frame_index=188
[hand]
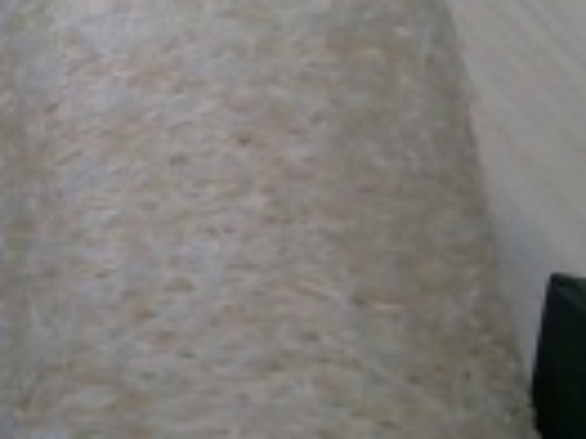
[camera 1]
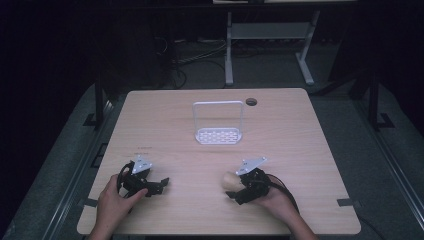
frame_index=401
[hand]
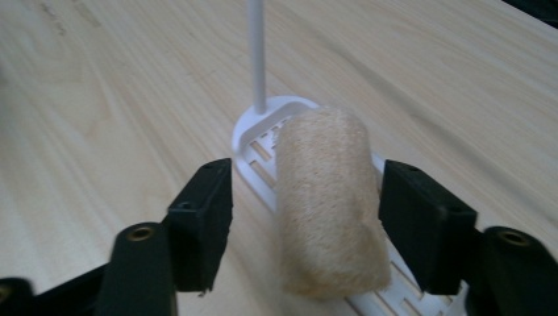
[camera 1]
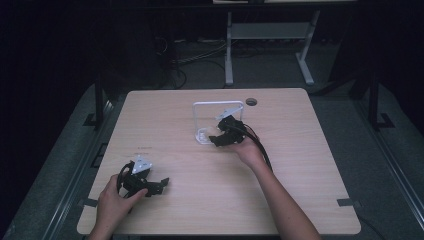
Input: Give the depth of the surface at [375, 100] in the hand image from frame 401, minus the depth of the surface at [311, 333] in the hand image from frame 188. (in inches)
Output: 5.6in
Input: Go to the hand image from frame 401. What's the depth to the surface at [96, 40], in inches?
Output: 9.2in
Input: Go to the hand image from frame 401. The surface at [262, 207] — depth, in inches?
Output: 6.6in
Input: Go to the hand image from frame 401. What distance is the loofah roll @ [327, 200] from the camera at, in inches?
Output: 4.8in
